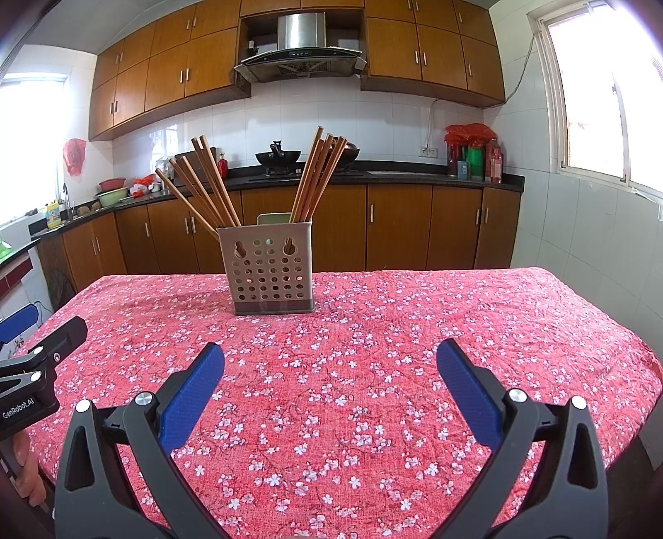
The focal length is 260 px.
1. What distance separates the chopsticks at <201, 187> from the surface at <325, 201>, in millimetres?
1246 millimetres
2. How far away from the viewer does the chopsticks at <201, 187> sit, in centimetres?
27.7 centimetres
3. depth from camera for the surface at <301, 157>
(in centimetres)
188.1 centimetres
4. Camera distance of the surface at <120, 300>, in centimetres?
39.7 centimetres
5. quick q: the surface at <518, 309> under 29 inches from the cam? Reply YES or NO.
YES
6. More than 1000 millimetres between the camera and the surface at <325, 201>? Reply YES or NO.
YES
